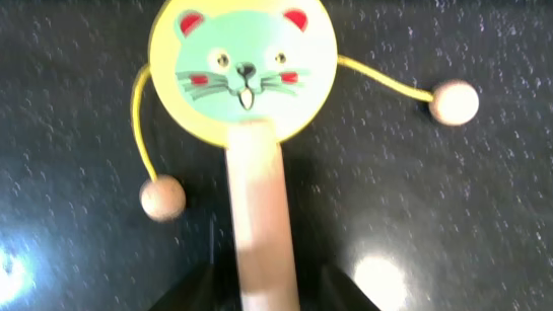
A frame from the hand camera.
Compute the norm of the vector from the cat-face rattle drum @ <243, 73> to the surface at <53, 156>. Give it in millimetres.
61
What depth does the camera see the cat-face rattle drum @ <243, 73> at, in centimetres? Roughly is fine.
8
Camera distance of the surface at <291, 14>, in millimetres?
81
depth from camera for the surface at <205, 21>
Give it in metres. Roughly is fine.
0.08
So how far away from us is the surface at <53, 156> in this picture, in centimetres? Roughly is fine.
9
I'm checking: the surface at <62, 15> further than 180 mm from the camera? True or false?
False
